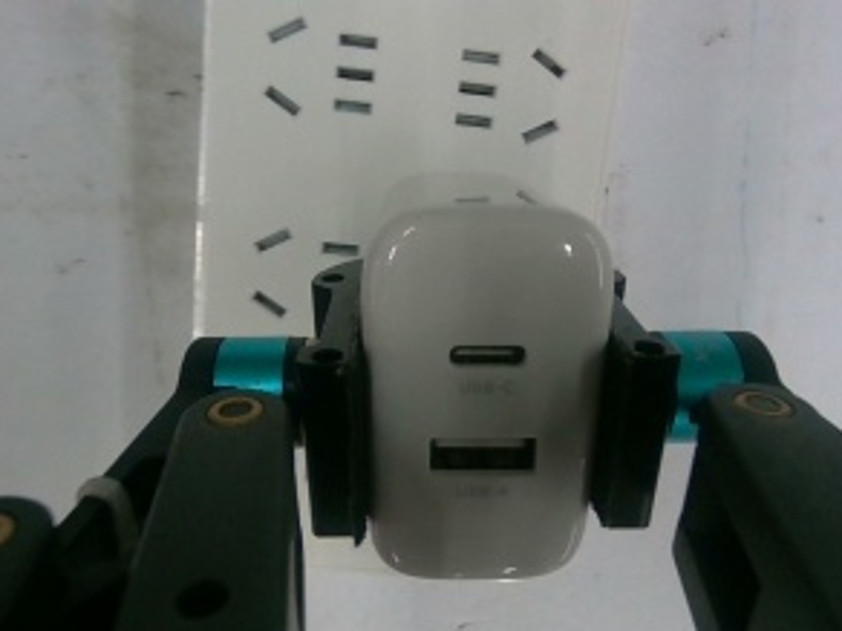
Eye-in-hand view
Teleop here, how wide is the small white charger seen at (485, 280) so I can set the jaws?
3.1 centimeters
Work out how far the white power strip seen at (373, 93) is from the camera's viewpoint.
12.9 centimeters.
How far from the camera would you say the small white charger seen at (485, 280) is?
Around 7.9 centimeters.
